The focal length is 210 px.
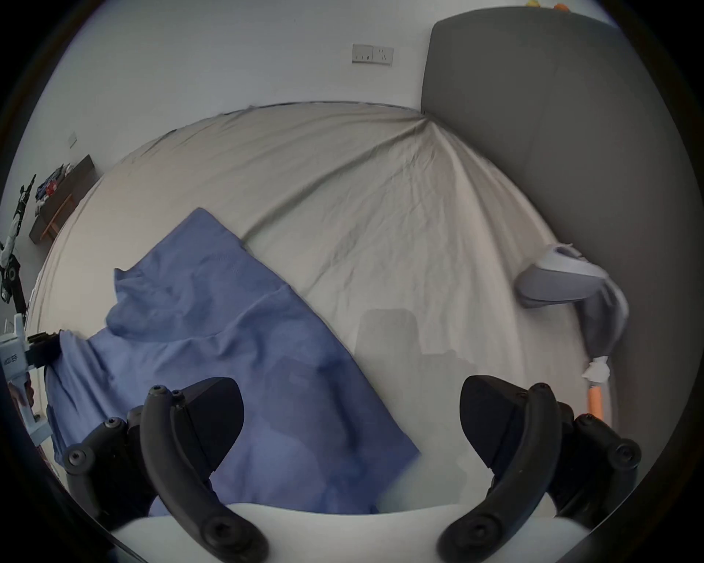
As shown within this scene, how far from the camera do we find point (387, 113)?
23.40 inches

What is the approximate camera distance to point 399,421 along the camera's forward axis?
0.125 meters

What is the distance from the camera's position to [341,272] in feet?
0.641

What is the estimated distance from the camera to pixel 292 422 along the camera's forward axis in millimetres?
108

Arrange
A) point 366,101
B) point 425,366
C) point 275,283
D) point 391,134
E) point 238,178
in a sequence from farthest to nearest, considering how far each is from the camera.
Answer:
point 366,101, point 391,134, point 238,178, point 275,283, point 425,366

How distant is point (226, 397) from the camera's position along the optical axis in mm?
70

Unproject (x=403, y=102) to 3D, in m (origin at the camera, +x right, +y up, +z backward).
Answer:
(0.245, 0.852, -0.725)

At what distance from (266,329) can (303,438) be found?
0.268 feet

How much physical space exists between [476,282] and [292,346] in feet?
0.614

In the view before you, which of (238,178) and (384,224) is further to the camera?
(238,178)

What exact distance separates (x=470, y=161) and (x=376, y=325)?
461 millimetres

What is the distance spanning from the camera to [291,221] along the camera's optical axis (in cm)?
23.2

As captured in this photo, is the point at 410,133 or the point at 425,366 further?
the point at 410,133

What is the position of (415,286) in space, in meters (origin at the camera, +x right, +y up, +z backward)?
(0.060, -0.004, -0.190)

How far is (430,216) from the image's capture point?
25.0 centimetres

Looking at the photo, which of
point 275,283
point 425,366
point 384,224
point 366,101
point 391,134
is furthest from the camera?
point 366,101

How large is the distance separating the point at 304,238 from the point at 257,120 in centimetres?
66.4

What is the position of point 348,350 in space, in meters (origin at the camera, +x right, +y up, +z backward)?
(-0.003, -0.053, -0.155)

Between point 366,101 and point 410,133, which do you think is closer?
point 410,133

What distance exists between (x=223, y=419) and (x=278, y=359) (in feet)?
0.242

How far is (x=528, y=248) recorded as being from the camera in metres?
0.231

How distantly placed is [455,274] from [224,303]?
0.226 meters

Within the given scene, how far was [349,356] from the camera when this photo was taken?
14.7cm
